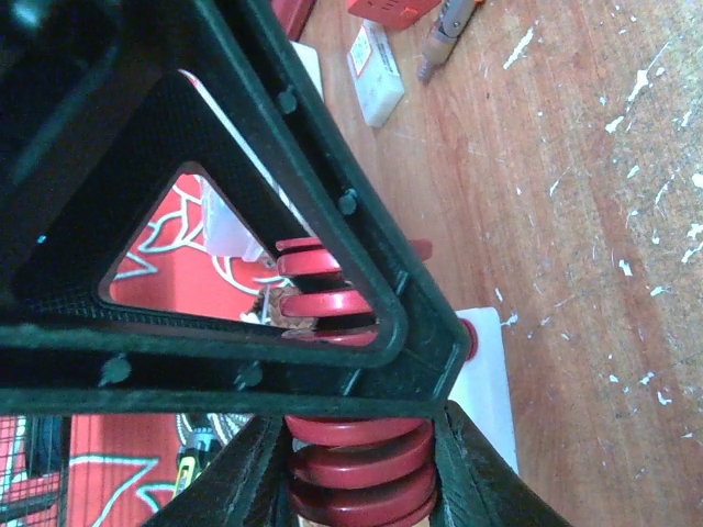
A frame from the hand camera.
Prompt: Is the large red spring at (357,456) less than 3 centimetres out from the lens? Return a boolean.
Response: false

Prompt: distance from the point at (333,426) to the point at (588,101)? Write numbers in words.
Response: twenty-four centimetres

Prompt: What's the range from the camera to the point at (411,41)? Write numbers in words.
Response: thirty-eight centimetres

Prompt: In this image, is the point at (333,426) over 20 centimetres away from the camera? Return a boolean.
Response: false

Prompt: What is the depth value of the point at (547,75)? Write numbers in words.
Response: twenty-five centimetres

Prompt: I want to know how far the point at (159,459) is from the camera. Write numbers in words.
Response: fifty-one centimetres

